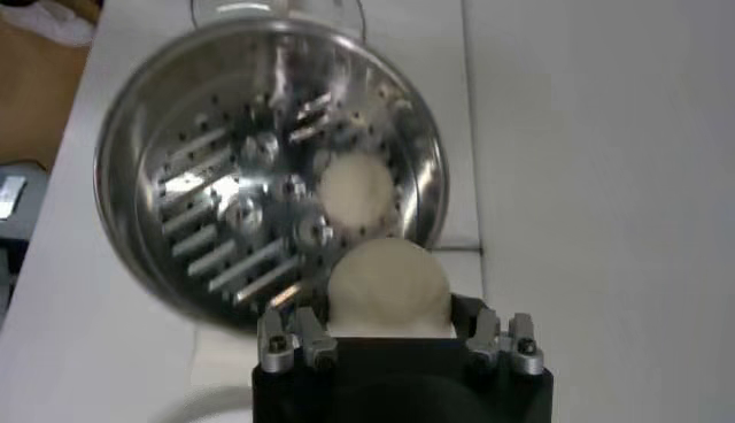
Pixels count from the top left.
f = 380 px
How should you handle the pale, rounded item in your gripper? Grip it gently to avoid squashing it
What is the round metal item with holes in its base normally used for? Steaming or draining food
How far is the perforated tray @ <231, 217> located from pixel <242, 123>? 0.095 m
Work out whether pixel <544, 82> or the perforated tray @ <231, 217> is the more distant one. pixel <544, 82>
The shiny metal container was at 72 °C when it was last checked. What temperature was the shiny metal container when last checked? It was at 72 °C.
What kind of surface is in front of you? A white tabletop
